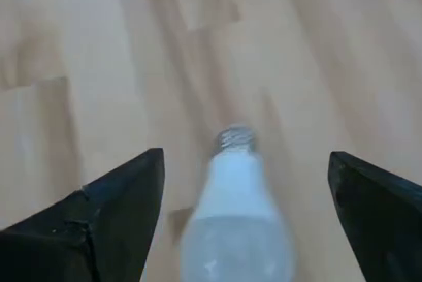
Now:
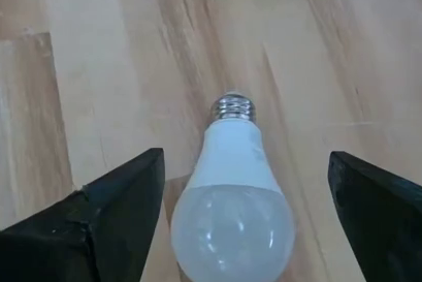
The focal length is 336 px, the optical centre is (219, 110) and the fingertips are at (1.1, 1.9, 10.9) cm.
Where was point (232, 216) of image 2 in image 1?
[234, 246]
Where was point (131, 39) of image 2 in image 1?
[141, 80]
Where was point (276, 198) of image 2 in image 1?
[276, 226]
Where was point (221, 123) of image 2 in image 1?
[223, 155]
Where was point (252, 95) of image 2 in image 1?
[253, 127]
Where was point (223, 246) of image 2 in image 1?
[226, 274]
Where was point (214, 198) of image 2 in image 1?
[218, 229]
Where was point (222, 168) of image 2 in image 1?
[225, 199]
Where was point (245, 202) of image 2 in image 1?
[246, 232]
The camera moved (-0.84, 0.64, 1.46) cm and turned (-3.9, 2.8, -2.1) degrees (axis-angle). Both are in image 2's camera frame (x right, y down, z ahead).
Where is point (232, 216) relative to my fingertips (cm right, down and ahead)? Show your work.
Match in image 1: (234, 246)
Lens distortion: small
Corrected for the turn = (234, 246) rotated by (3.9, -2.8, 2.1) degrees = (213, 220)
Parallax in x = 213 − 232 = -19 px
Pixels from centre = 213 − 219 = -6 px
Depth = (focal length × move right − pixels from centre × move ahead) / parallax = (336 × (-0.84) − (-6) × 1.46) / (-19) = (-282.24 − (-8.76)) / (-19) = -273.48 / (-19) = 14.4 cm
Right of the camera = (x − centre x) × depth / focal length = (232 − 219) × 14.4 / 336 = 0.6 cm
Down from the camera = (y − centre y) × depth / focal length = (216 − 110) × 14.4 / 336 = 4.5 cm
From the fingertips = (right, down, depth) − fingertips = (0.6, 4.5, 14.4) − (1.1, 1.9, 10.9) = (-0.5, 2.6, 3.5) cm
Between the fingers? no
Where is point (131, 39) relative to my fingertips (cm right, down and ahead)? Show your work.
Match in image 1: (141, 80)
Lens distortion: small
Corrected for the turn = (141, 80) rotated by (3.9, -2.8, 2.1) degrees = (124, 53)
Parallax in y = 53 − 39 = 14 px
Pixels from centre = 53 − 110 = -57 px
Depth = (focal length × move down − pixels from centre × move ahead) / parallax = (336 × 0.64 − (-57) × 1.46) / 14 = (215.04 − (-83.22)) / 14 = 298.26 / 14 = 21.3 cm
Right of the camera = (x − centre x) × depth / focal length = (131 − 219) × 21.3 / 336 = -5.6 cm
Down from the camera = (y − centre y) × depth / focal length = (39 − 110) × 21.3 / 336 = -4.5 cm
From the fingertips = (right, down, depth) − fingertips = (-5.6, -4.5, 21.3) − (1.1, 1.9, 10.9) = (-6.7, -6.4, 10.4) cm
Between the fingers? no
